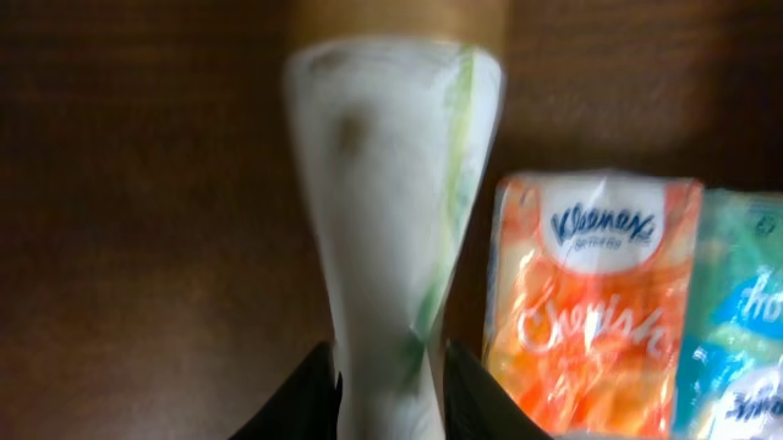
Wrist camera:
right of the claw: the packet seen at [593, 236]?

yes

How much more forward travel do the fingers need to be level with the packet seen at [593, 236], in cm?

2.4cm

